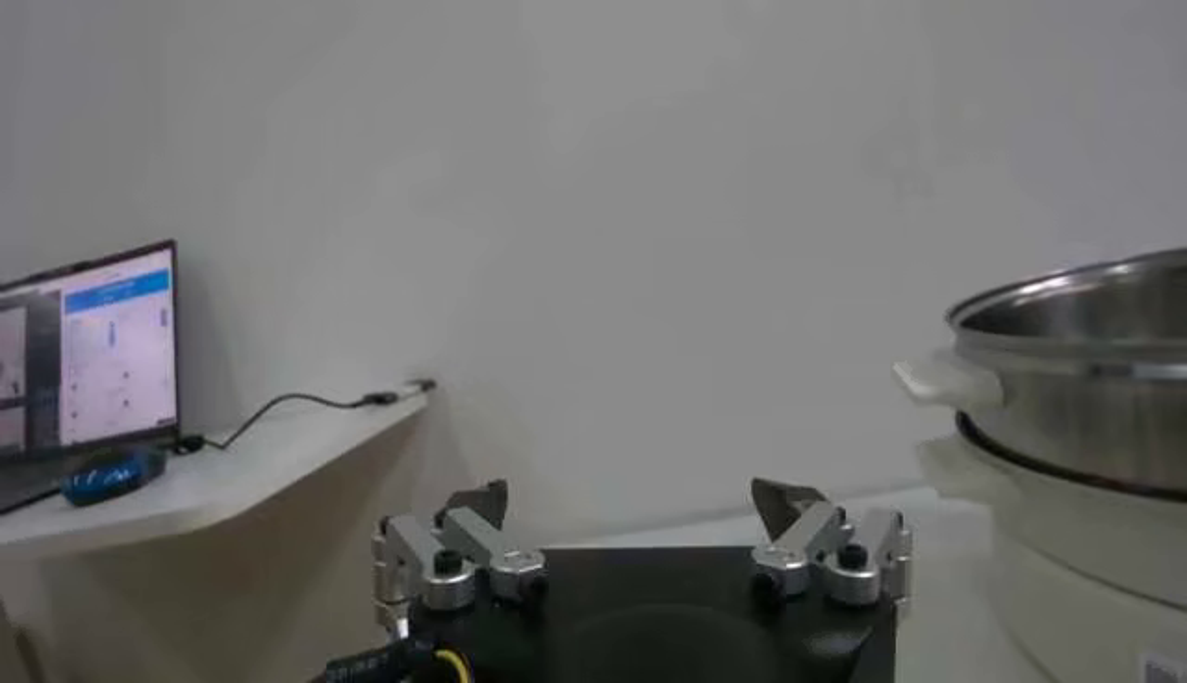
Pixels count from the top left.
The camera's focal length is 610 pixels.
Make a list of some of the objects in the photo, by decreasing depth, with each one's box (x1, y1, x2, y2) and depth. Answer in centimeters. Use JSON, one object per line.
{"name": "laptop", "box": [0, 241, 180, 512], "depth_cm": 73.8}
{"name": "blue computer mouse", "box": [61, 447, 167, 507], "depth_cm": 48.5}
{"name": "white electric steamer pot", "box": [894, 251, 1187, 683], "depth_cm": 29.8}

